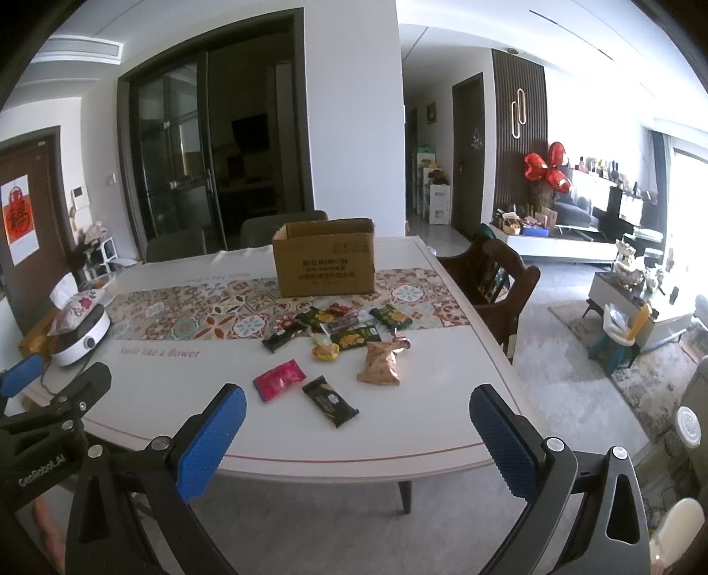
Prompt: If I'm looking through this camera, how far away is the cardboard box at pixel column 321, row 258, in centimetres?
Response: 59.8

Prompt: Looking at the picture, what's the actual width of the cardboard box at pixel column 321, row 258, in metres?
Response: 0.225

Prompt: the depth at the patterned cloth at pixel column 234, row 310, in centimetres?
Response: 61.9

